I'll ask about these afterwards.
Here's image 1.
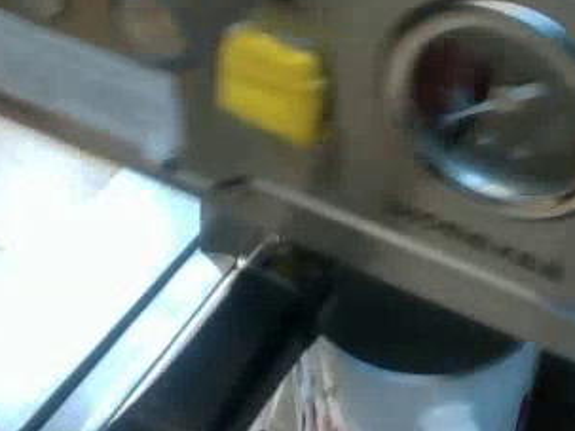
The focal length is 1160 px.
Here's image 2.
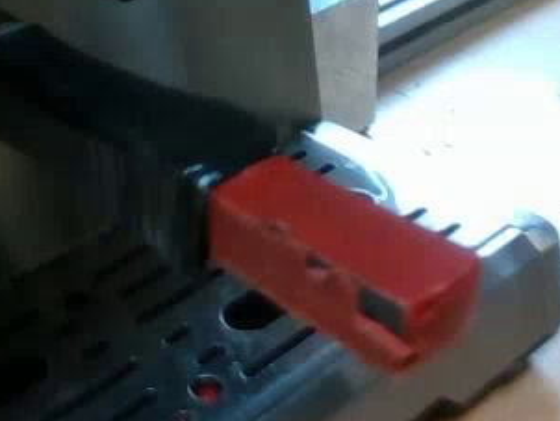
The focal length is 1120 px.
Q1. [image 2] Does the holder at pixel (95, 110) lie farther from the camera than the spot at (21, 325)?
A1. no

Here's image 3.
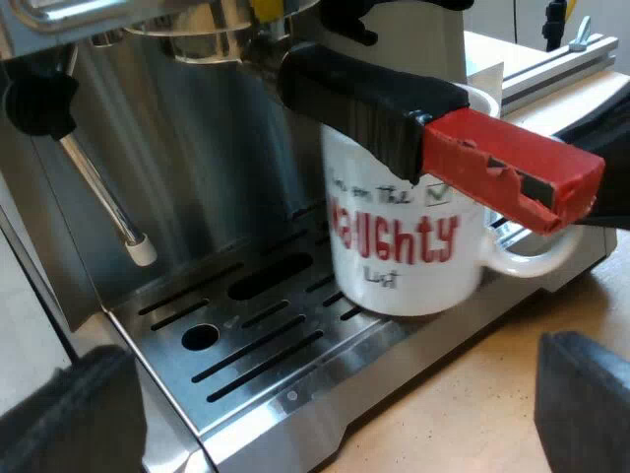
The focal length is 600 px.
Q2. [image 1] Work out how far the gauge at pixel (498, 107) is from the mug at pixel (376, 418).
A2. About 0.156 m, straight-line.

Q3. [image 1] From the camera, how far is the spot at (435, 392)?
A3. Roughly 0.327 m.

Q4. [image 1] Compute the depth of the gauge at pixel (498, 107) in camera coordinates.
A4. Its depth is about 0.207 m.

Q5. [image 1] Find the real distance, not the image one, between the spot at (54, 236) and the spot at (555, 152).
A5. roughly 0.335 m

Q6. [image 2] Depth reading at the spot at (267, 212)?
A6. That's 0.193 m.

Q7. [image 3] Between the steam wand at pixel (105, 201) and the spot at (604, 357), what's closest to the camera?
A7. The spot at (604, 357) is nearer the lens.

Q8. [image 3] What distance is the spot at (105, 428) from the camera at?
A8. I'd say 0.104 m.

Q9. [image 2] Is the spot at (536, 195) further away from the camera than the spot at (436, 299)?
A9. yes

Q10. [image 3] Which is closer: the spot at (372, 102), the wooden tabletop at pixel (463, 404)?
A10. Closer: the spot at (372, 102)

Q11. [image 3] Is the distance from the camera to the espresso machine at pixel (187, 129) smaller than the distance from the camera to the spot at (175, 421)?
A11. no

